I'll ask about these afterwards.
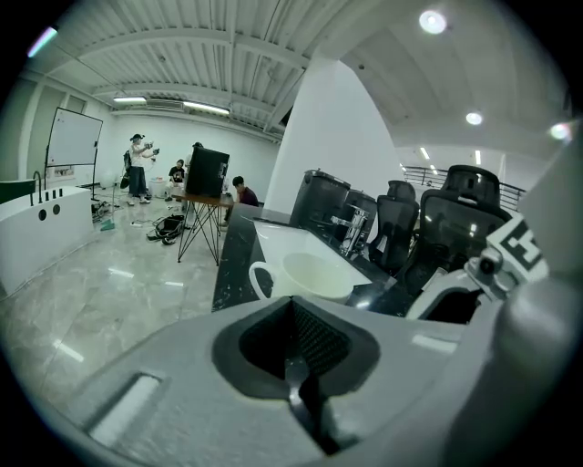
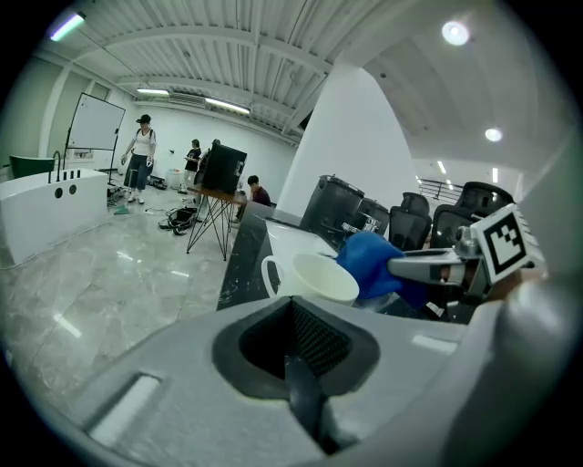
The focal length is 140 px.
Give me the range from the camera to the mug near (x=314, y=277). About 0.6 feet.
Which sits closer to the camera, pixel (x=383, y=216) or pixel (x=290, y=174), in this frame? Pixel (x=290, y=174).
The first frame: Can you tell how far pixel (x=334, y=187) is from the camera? About 5.2 feet.
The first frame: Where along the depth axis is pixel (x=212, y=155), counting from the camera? About 4.0 feet.
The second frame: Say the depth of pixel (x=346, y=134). About 4.7 feet.
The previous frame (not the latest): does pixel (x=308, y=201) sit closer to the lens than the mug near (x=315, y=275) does Nope.
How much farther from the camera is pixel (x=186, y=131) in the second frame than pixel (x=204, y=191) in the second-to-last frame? 5.8 feet.
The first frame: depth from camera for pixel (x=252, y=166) About 13.9 feet.
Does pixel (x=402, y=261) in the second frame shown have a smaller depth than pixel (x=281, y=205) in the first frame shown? Yep.
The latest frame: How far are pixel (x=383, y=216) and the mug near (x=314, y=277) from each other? About 7.6 feet.
